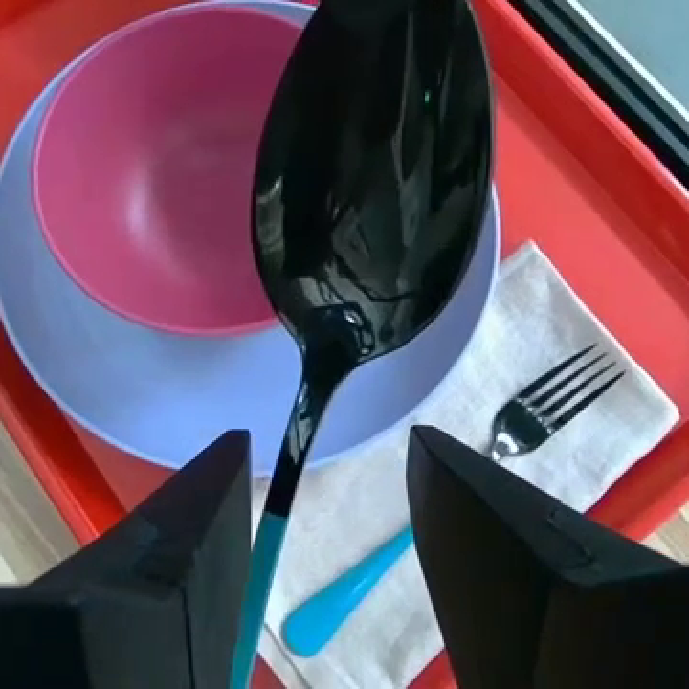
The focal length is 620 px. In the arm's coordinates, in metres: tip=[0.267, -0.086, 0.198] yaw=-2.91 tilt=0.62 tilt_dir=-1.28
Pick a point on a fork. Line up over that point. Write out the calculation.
Fork: pixel (525, 425)
Spot straight below the gripper: (307, 493)
Offset right in the image: about 0.111 m
Offset up in the image: about 0.033 m
Image right, in the arm's axes = (cos(yaw), sin(yaw)) = (cos(-2.91), sin(-2.91)) = (-0.973, -0.230)
Image up, in the arm's axes = (-sin(yaw), cos(yaw)) = (0.230, -0.973)
Move = offset right * image right + offset up * image up = 0.111 * (-0.973, -0.230) + 0.033 * (0.230, -0.973) = (-0.100, -0.058) m
Target = tip + move = (0.267, -0.086) + (-0.100, -0.058) = (0.167, -0.144) m
Distance to move = sqrt((-0.100)^2 + (-0.058)^2) = 0.116 m
Lined up already (within 0.02 m)? 0.116 >= 0.02, so no
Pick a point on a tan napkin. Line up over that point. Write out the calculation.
Tan napkin: pixel (563, 469)
Spot straight below the gripper: (307, 493)
Offset right in the image: about 0.128 m
Offset up in the image: about 0.011 m
Image right, in the arm's axes = (cos(yaw), sin(yaw)) = (cos(-2.91), sin(-2.91)) = (-0.973, -0.230)
Image up, in the arm's axes = (-sin(yaw), cos(yaw)) = (0.230, -0.973)
Move = offset right * image right + offset up * image up = 0.128 * (-0.973, -0.230) + 0.011 * (0.230, -0.973) = (-0.122, -0.040) m
Target = tip + move = (0.267, -0.086) + (-0.122, -0.040) = (0.145, -0.126) m
Distance to move = sqrt((-0.122)^2 + (-0.040)^2) = 0.128 m
Lined up already (within 0.02 m)? 0.128 >= 0.02, so no
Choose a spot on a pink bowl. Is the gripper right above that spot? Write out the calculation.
Pink bowl: pixel (161, 207)
Spot straight below the gripper: (307, 493)
Offset right in the image: about -0.073 m
Offset up in the image: about 0.142 m
Image right, in the arm's axes = (cos(yaw), sin(yaw)) = (cos(-2.91), sin(-2.91)) = (-0.973, -0.230)
Image up, in the arm's axes = (-sin(yaw), cos(yaw)) = (0.230, -0.973)
Move = offset right * image right + offset up * image up = -0.073 * (-0.973, -0.230) + 0.142 * (0.230, -0.973) = (0.104, -0.121) m
Target = tip + move = (0.267, -0.086) + (0.104, -0.121) = (0.371, -0.207) m
Distance to move = sqrt(0.104^2 + (-0.121)^2) = 0.160 m
Lined up (within 0.02 m)? 0.160 >= 0.02, so no
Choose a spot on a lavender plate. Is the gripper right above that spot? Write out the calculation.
Lavender plate: pixel (56, 366)
Spot straight below the gripper: (307, 493)
Offset right in the image: about -0.121 m
Offset up in the image: about 0.058 m
Image right, in the arm's axes = (cos(yaw), sin(yaw)) = (cos(-2.91), sin(-2.91)) = (-0.973, -0.230)
Image up, in the arm's axes = (-sin(yaw), cos(yaw)) = (0.230, -0.973)
Move = offset right * image right + offset up * image up = -0.121 * (-0.973, -0.230) + 0.058 * (0.230, -0.973) = (0.131, -0.029) m
Target = tip + move = (0.267, -0.086) + (0.131, -0.029) = (0.398, -0.115) m
Distance to move = sqrt(0.131^2 + (-0.029)^2) = 0.134 m
Lined up (within 0.02 m)? 0.134 >= 0.02, so no
